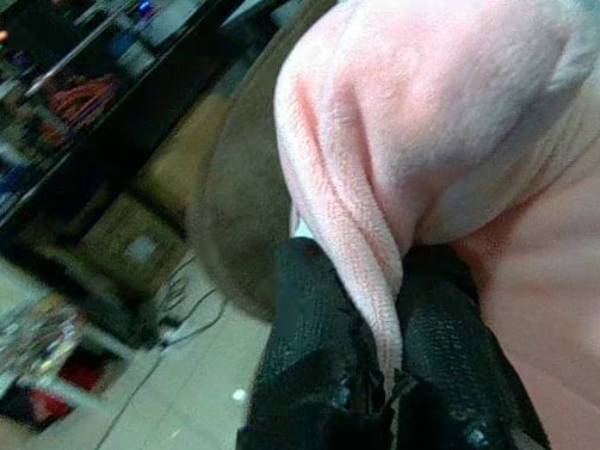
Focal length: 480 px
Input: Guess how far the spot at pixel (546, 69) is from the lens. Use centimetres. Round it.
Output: 6cm.
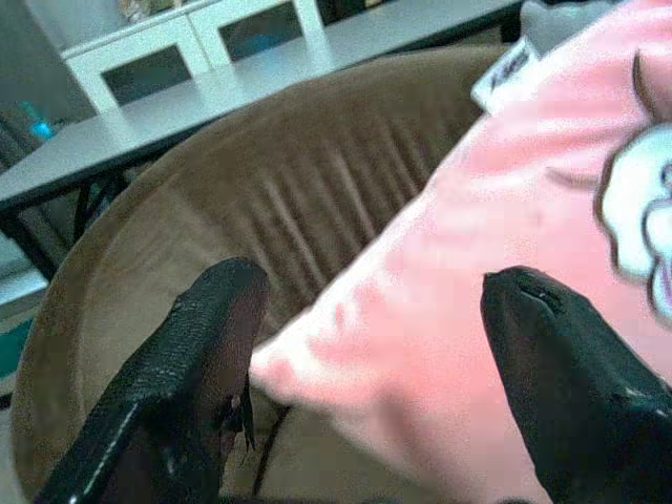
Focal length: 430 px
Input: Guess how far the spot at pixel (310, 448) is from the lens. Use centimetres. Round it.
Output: 55cm.
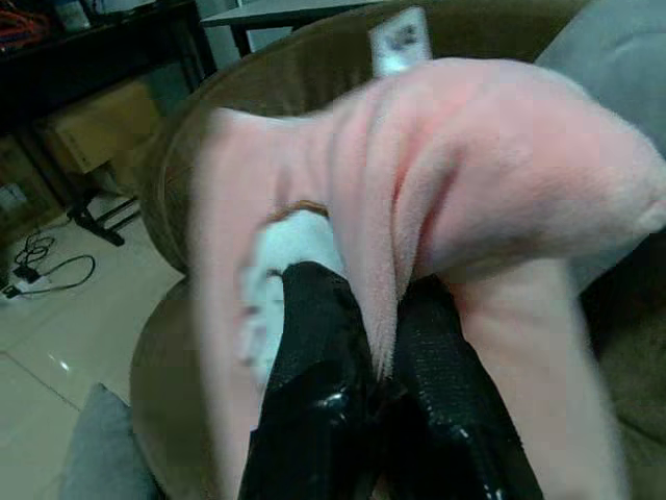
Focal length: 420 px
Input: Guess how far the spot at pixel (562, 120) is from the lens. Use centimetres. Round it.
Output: 6cm.
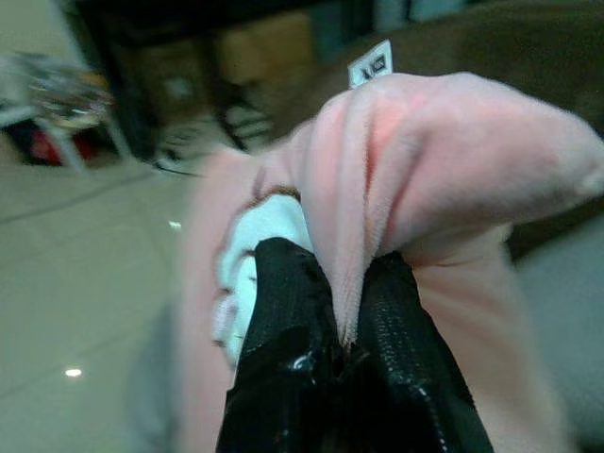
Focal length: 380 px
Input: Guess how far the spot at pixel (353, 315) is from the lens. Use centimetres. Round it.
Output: 7cm.
